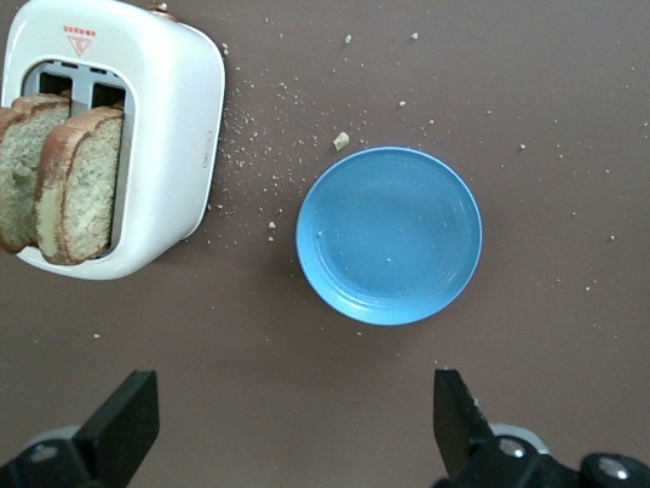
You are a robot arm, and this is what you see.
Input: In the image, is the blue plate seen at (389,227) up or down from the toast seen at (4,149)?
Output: down
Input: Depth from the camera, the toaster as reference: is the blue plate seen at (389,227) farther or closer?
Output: farther
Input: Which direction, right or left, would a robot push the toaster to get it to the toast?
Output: left
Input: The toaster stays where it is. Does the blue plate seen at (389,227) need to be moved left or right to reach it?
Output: left
